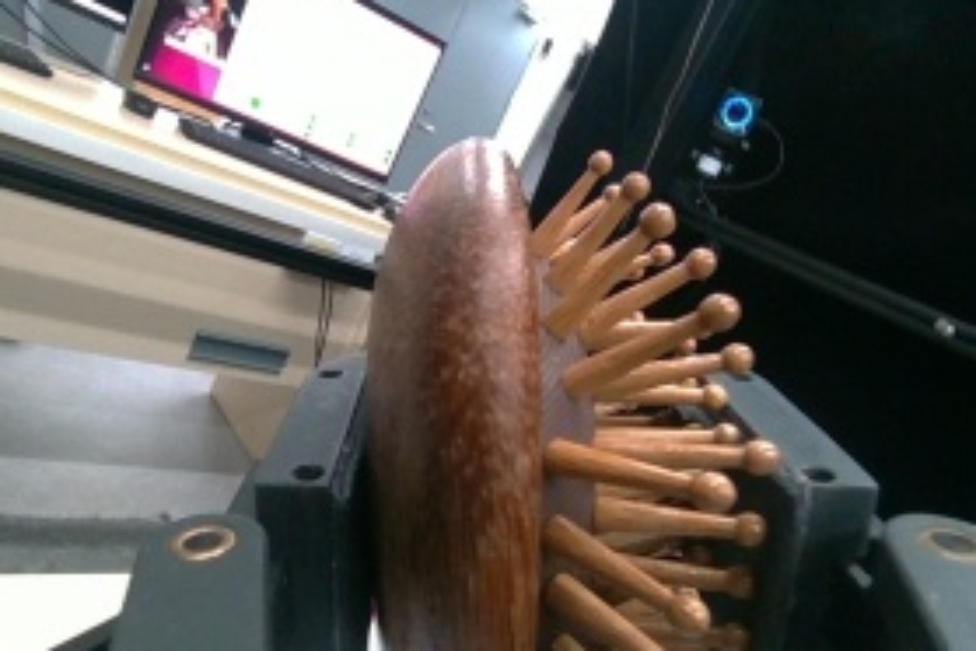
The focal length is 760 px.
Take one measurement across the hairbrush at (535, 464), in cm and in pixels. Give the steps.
Physical size ≈ 4.5 cm
Edges: (371, 462), (777, 467)
Apparent size = √((777 − 371)² + (467 − 462)²) = 406 px
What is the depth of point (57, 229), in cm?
127.0
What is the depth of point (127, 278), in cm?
138.0
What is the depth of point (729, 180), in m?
1.47
